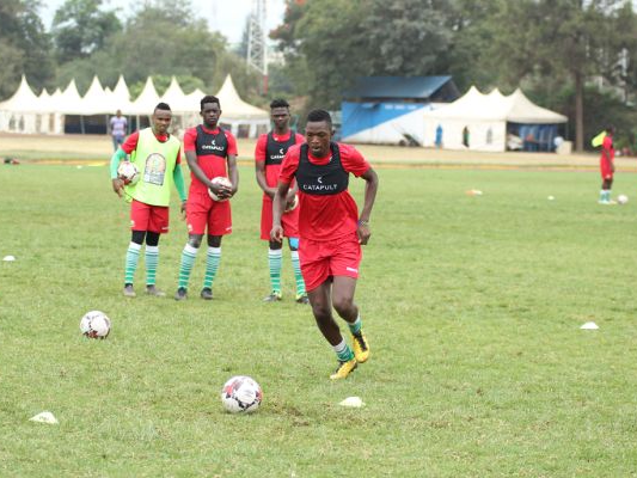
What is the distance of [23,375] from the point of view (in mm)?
8932

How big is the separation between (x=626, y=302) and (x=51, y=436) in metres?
8.52

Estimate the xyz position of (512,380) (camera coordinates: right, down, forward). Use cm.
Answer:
(158, 116, 937)

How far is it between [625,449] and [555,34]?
65511mm

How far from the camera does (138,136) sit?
13403 millimetres

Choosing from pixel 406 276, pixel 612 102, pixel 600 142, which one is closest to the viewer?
pixel 406 276

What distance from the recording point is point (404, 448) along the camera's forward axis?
23.7 feet

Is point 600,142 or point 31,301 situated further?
point 600,142

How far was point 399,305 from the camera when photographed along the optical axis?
1326 centimetres

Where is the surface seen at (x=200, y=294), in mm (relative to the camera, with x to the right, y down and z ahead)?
(-1420, 667, 13717)

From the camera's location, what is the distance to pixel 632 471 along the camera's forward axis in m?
6.90

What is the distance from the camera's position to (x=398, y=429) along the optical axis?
7.68 m

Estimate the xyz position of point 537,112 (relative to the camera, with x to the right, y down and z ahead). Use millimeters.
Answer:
(13282, -7658, 69679)

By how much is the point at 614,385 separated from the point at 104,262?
8.86 metres

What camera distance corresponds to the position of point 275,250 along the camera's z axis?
44.4 feet

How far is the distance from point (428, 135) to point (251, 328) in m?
63.7

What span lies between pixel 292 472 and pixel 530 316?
6.62 metres

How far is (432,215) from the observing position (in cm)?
2536

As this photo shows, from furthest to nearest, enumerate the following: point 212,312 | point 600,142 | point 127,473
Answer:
point 600,142
point 212,312
point 127,473

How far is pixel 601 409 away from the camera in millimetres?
8442

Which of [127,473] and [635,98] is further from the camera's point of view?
[635,98]

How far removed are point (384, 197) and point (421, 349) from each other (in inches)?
770

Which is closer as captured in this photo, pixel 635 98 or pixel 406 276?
pixel 406 276
